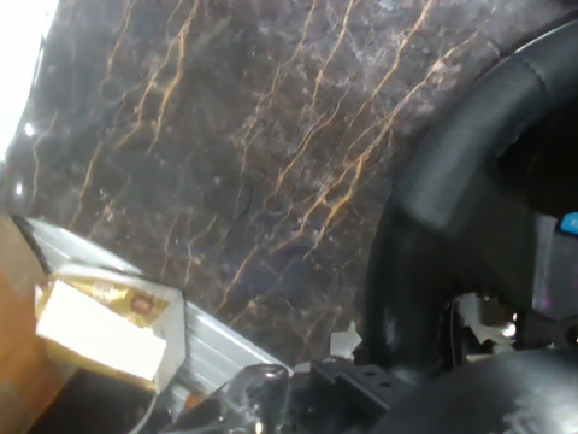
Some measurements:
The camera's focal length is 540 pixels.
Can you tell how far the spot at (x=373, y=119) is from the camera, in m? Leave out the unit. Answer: 0.360
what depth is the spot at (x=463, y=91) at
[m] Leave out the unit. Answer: 0.333
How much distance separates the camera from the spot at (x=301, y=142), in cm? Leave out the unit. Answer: 38.5
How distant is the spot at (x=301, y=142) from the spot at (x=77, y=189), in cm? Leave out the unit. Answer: 20.7
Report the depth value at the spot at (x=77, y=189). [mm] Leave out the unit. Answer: 471
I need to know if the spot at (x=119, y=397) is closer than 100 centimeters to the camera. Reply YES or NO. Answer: YES
